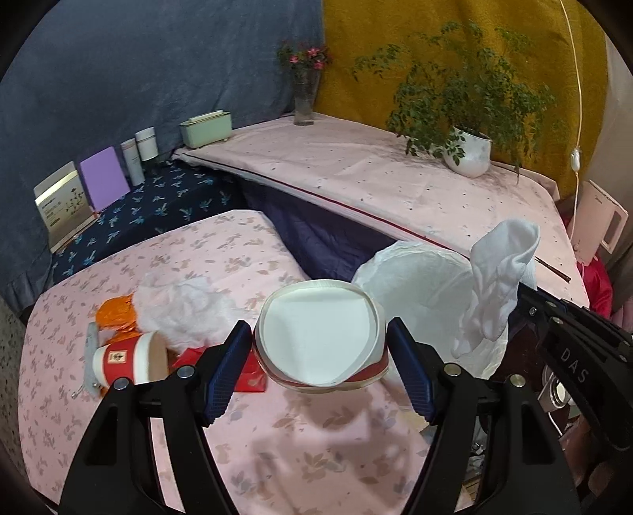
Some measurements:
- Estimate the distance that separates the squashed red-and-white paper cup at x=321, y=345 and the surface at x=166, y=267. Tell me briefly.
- 39.0 cm or so.
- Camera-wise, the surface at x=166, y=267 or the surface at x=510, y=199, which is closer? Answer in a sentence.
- That would be the surface at x=166, y=267.
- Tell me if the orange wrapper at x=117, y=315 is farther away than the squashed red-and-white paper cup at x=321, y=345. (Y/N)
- Y
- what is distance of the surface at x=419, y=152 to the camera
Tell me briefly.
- Maybe 75.4 cm.
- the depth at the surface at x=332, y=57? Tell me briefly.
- About 84.7 cm from the camera.
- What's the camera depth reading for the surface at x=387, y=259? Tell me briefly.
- Close to 37.9 cm.
